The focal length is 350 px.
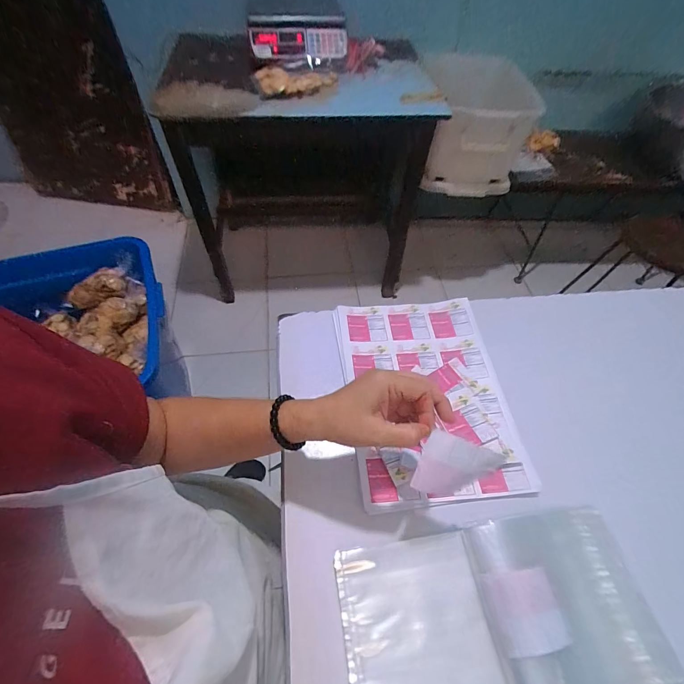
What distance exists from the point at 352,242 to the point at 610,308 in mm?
1167

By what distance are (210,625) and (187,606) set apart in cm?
1.9

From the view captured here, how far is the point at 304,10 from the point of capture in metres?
0.972

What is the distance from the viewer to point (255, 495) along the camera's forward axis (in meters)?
0.493

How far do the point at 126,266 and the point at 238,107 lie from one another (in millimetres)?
546

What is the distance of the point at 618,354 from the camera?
561mm

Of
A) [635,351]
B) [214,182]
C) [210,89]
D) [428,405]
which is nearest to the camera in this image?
[428,405]

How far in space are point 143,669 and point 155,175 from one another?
1.896 m

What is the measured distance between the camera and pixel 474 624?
0.340 m

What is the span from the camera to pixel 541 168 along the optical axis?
139.0cm

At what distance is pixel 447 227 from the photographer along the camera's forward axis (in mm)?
1808

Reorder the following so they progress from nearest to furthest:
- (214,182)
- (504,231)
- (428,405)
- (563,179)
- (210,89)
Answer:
(428,405)
(210,89)
(214,182)
(563,179)
(504,231)

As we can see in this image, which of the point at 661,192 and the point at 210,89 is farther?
the point at 661,192

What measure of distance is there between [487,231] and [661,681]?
1.742 m

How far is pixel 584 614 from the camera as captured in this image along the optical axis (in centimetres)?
34.4

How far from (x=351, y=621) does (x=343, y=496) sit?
0.113 m

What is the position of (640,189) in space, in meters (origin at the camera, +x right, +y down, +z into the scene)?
(1.311, -0.671, 1.585)

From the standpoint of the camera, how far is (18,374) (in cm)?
25.6

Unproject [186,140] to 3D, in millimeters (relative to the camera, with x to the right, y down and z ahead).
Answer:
(-479, -620, 1075)

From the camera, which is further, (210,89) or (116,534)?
(210,89)

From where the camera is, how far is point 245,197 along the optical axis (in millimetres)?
1568

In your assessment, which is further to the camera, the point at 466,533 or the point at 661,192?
the point at 661,192

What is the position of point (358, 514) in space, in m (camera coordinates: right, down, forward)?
(0.018, 0.194, 0.393)
